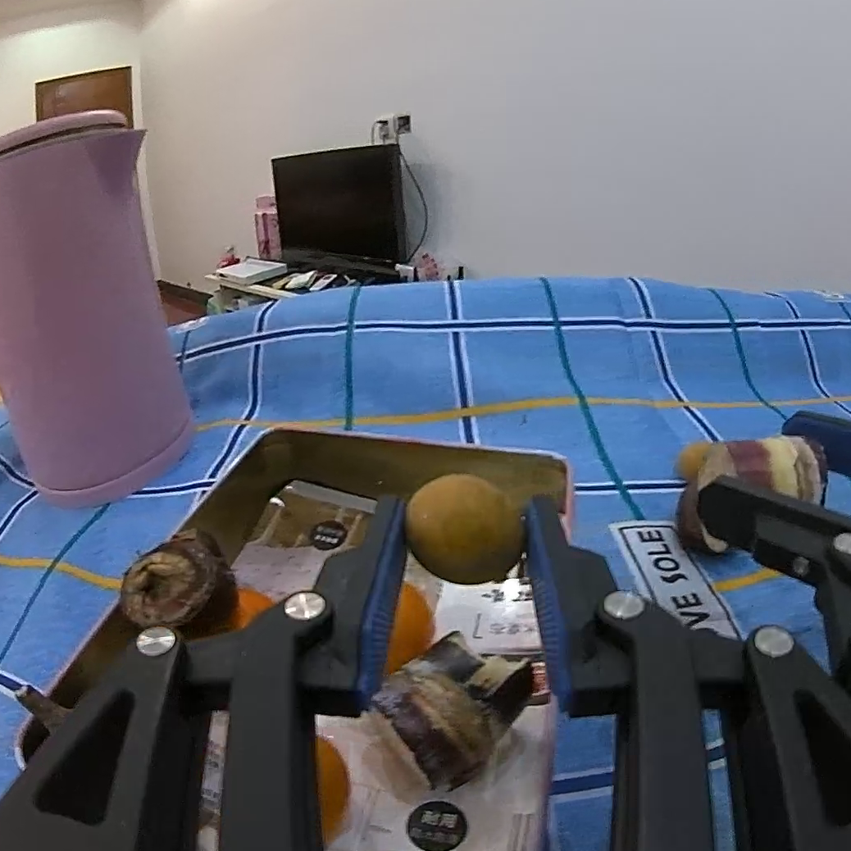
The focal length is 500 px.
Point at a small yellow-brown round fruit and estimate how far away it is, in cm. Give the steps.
Location: (463, 528)
Endpoints: (405, 529), (522, 529)
Size in pixels = 522 - 405 = 117 px
Real size ≈ 2.7 cm
Depth = focal length · real size / size in pixels = 500 · 2.7 / 117 = 11.5 cm
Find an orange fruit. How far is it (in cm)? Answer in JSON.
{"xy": [331, 772], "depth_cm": 10.5}
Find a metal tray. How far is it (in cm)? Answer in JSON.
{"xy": [363, 466], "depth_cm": 23.8}
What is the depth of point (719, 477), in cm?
12.2
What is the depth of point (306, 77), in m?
1.861
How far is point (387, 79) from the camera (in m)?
1.638
